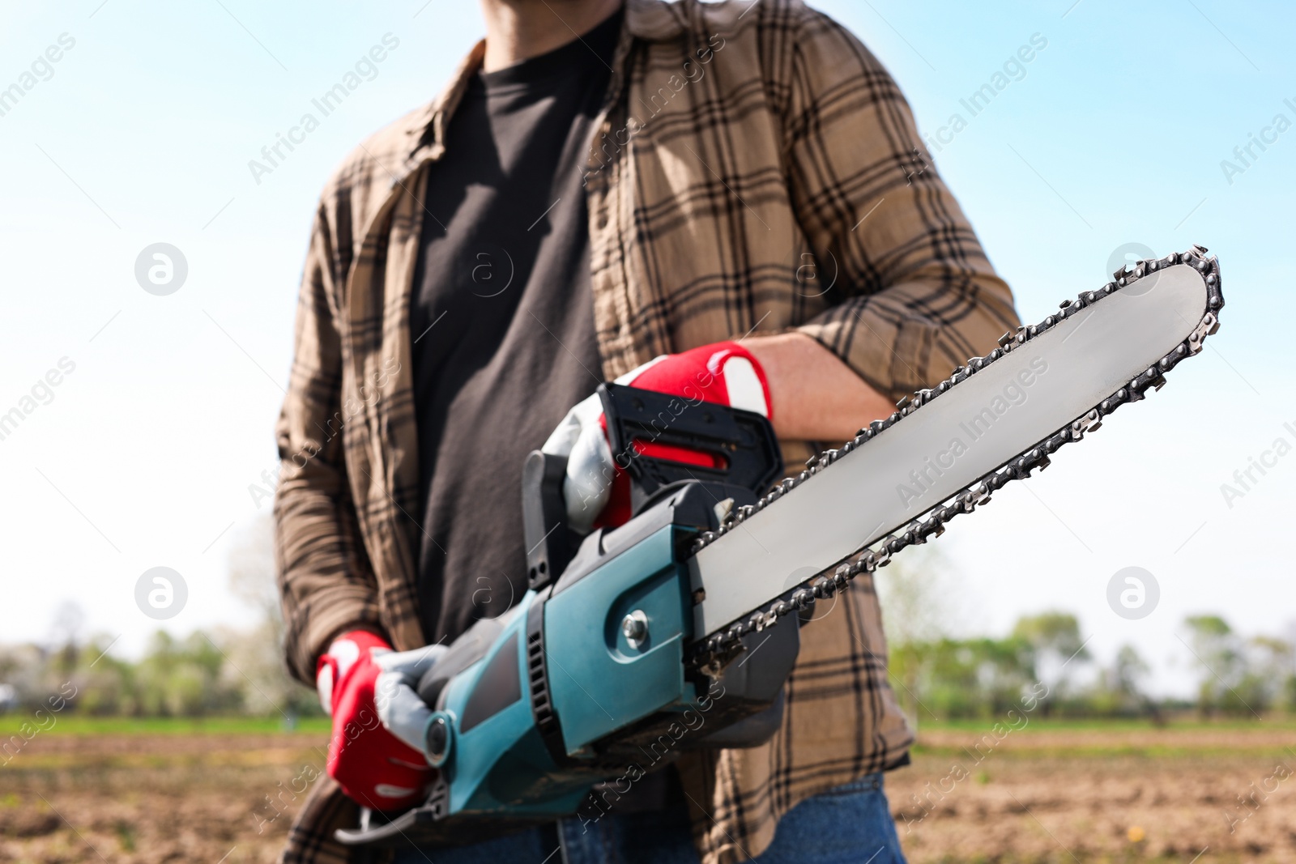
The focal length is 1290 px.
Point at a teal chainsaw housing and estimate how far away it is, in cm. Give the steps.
Location: (590, 656)
Edge pixels: (438, 842), (769, 430)
Size in pixels = √((769 - 438)² + (842 - 430)²) = 528 px
Actual size ≈ 36.0 cm
Depth = focal length × actual size / size in pixels = 1290 × 36.0 / 528 = 88.0 cm
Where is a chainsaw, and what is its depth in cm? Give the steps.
Location: (752, 557)
Edge pixels: (337, 836), (1212, 259)
Size in pixels = √((1212 - 337)² + (836 - 259)²) = 1048 px
Actual size ≈ 66.1 cm
Depth = focal length × actual size / size in pixels = 1290 × 66.1 / 1048 = 81.4 cm
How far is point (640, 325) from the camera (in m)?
1.112
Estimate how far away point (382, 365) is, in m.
1.313
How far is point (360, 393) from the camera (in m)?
1.331
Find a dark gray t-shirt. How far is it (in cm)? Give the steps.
Location: (503, 319)
Edge pixels: (446, 640), (544, 54)
Size in pixels = √((544 - 446)² + (640 - 54)²) = 594 px
Actual size ≈ 57.9 cm
Depth = focal length × actual size / size in pixels = 1290 × 57.9 / 594 = 125.7 cm
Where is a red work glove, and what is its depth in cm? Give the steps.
Location: (661, 376)
Edge pixels: (563, 492), (749, 352)
Size in pixels = √((749 - 563)² + (492 - 352)²) = 233 px
Actual size ≈ 16.6 cm
Depth = focal length × actual size / size in pixels = 1290 × 16.6 / 233 = 91.9 cm
